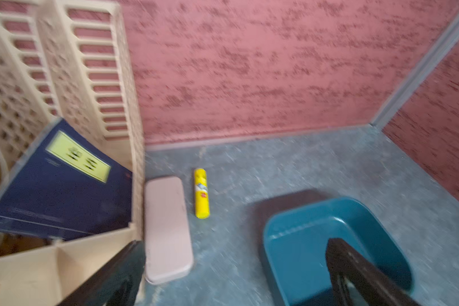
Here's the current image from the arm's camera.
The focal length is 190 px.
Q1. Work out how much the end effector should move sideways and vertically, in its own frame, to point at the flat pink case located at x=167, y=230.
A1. It's 113 millimetres to the left and 182 millimetres down.

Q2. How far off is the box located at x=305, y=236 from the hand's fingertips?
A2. The box is 347 millimetres away.

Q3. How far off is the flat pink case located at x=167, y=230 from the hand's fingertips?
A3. The flat pink case is 267 millimetres away.

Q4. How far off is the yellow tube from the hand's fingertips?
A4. The yellow tube is 301 millimetres away.

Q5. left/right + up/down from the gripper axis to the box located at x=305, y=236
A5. To center the box located at x=305, y=236 on the tool axis, the gripper moves 140 millimetres to the right and 247 millimetres down.

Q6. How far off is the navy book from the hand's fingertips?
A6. The navy book is 273 millimetres away.

